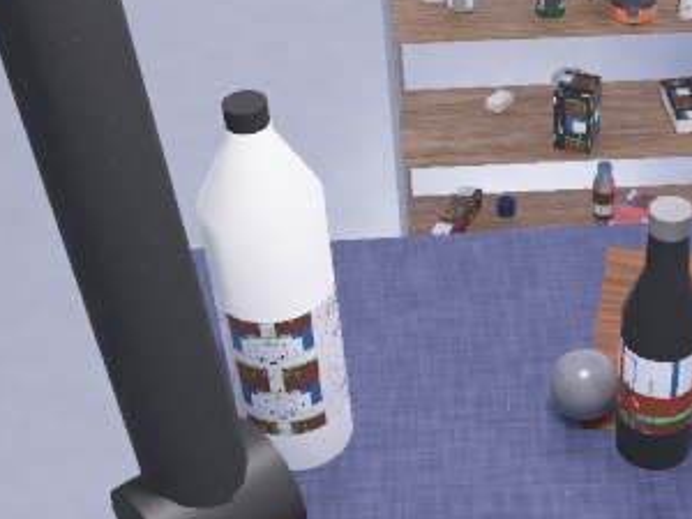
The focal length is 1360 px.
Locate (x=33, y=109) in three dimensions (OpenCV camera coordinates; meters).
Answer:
(-0.157, -0.076, 0.710)

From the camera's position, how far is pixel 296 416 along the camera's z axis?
1033mm

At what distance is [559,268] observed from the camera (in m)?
1.232

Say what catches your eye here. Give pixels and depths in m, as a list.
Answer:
- bottle [275,287]: 0.953 m
- ball [584,384]: 1.044 m

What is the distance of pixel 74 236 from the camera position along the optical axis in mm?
751

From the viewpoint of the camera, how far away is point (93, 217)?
0.738m

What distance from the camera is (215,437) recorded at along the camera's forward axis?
0.833 metres

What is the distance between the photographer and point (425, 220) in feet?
9.287

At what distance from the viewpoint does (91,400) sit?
2.513m

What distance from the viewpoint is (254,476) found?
0.868 metres

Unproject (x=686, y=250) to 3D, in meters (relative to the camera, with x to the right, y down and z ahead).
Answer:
(0.234, -0.007, 0.919)
